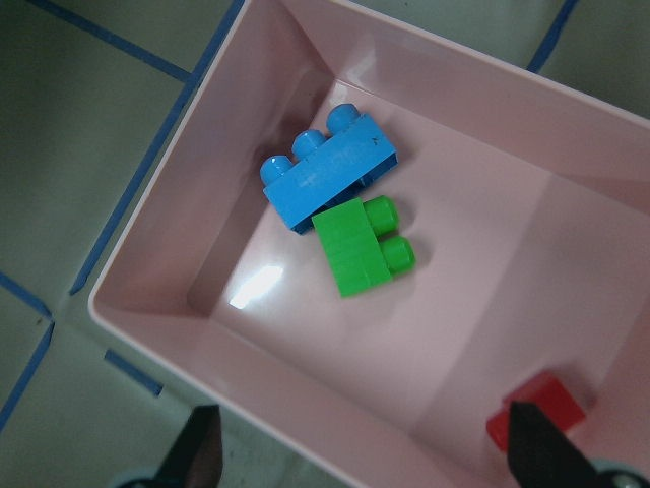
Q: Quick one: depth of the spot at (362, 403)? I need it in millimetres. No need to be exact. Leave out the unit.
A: 352
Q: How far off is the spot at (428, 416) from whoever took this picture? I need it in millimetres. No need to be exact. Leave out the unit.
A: 341
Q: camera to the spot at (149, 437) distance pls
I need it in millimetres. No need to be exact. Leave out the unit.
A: 386
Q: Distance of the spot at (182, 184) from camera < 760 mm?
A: Yep.
